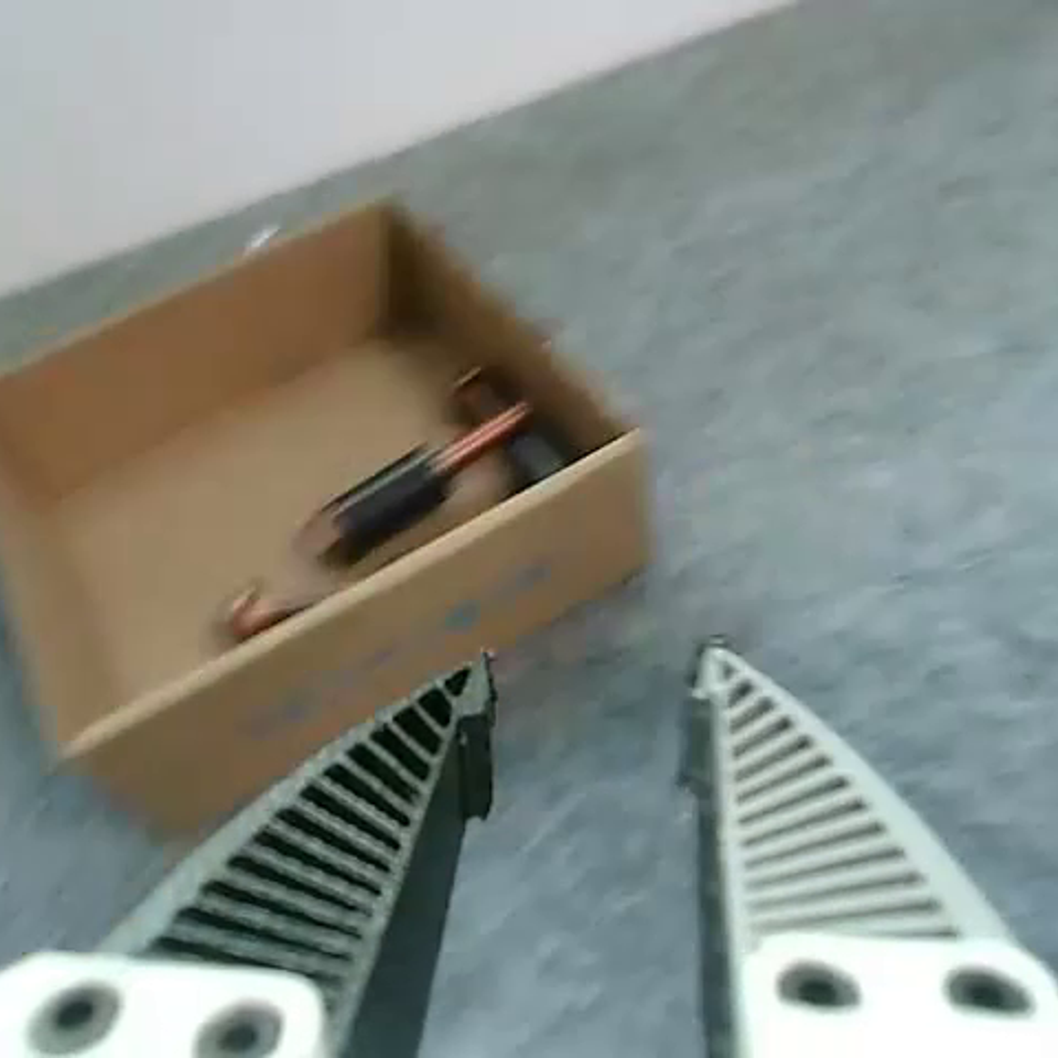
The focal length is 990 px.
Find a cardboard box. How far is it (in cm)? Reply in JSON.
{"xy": [146, 463], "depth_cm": 33.5}
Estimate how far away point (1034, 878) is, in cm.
21.3
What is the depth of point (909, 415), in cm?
30.1
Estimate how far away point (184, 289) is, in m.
0.307
